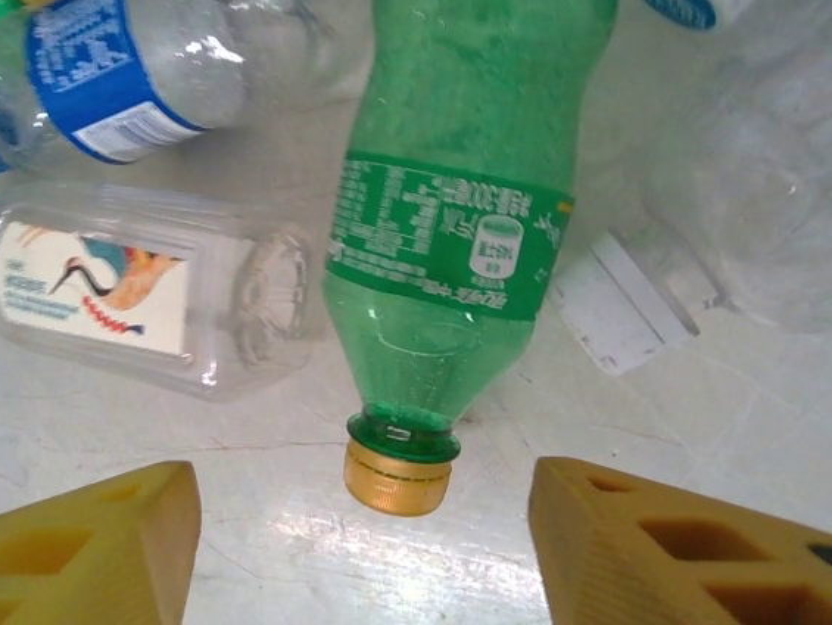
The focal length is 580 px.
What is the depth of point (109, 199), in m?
0.17
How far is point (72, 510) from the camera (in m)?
0.07
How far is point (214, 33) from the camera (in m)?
0.16
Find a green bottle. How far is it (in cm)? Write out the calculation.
Location: (496, 6)
Endpoints: (341, 187), (562, 229)
Span in pixels = √((562 − 341)² + (229 − 187)²) = 225 px
Physical span ≈ 5.4 cm
Depth = focal length × physical span / span in pixels = 580 × 5.4 / 225 = 13.9 cm
